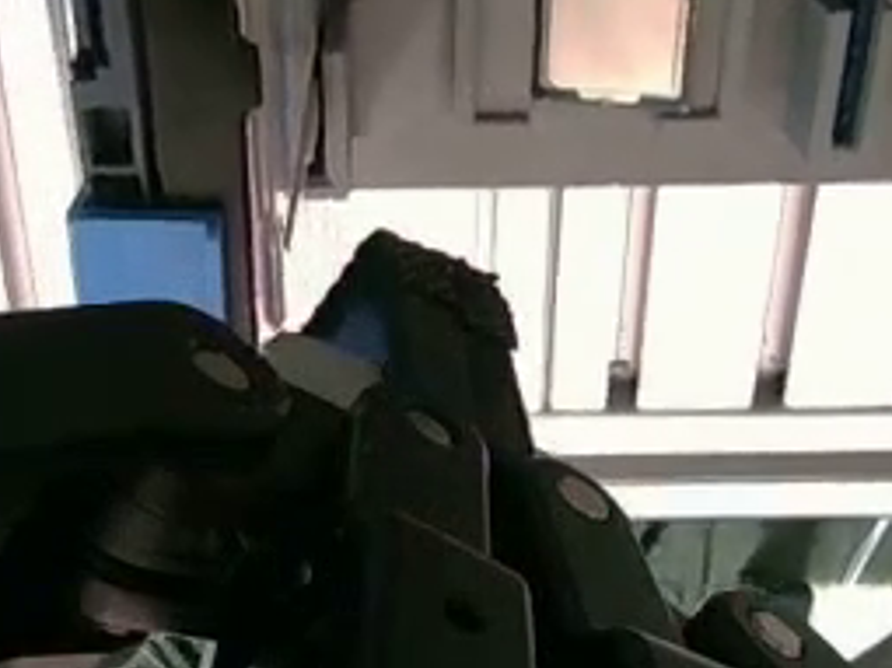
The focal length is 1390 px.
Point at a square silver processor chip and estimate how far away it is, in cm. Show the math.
Position in the image: (617, 5)
Endpoints: (545, 23), (688, 29)
Size in pixels = sqrt((688 - 545)^2 + (29 - 23)^2) = 143 px
Actual size ≈ 3.1 cm
Depth = focal length * actual size / size in pixels = 1390 * 3.1 / 143 = 30.1 cm
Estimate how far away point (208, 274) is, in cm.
18.4
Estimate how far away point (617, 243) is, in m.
0.356
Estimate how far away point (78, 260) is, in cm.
18.6
